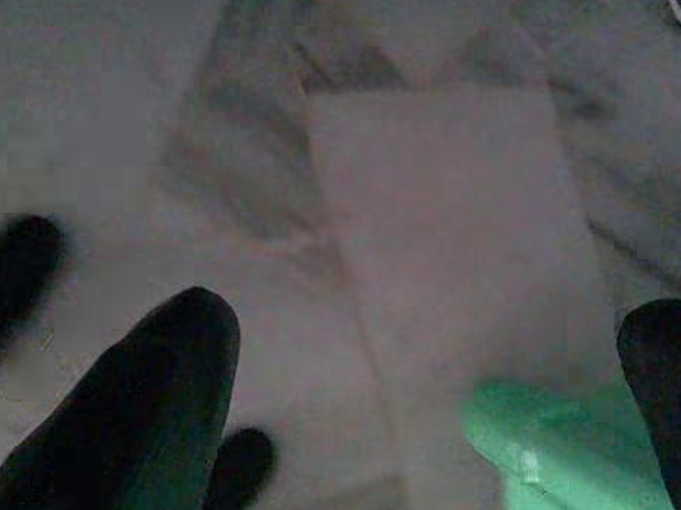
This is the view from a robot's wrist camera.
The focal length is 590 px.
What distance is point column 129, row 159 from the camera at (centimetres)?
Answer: 64.3
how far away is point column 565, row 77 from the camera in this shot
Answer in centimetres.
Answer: 71.9
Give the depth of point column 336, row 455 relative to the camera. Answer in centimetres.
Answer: 65.0
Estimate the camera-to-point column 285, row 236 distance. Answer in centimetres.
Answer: 65.6
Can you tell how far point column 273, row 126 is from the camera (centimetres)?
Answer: 66.1
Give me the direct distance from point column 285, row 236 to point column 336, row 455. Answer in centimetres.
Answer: 24.9
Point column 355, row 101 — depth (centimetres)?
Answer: 67.2
